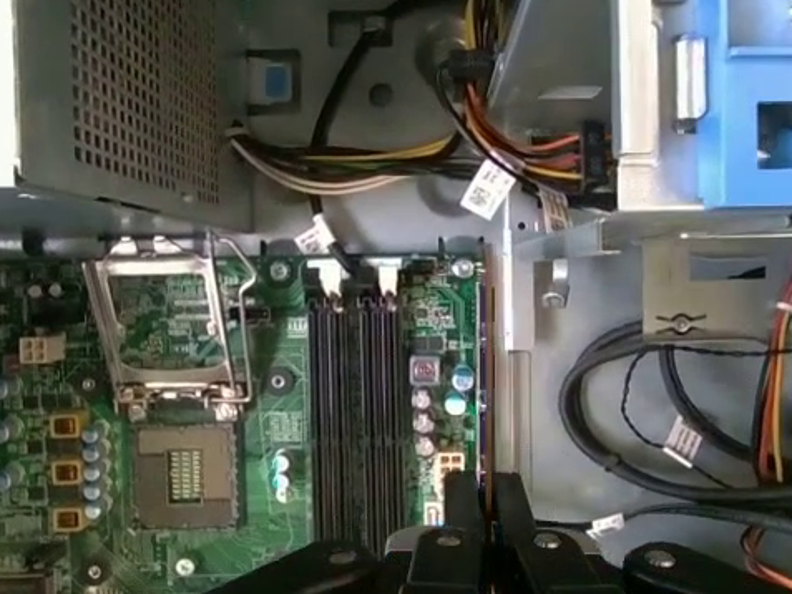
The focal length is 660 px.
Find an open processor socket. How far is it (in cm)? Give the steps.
Pixel: (173, 467)
Opposite edges: (184, 427), (187, 529)
Span in pixels = sqrt((187 - 184)^2 + (529 - 427)^2) = 102 px
Real span ≈ 4.0 cm
Distance = focal length * real span / span in pixels = 660 * 4.0 / 102 = 25.9 cm
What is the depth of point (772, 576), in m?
0.24
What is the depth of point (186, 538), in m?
0.26
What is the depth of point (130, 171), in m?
0.16
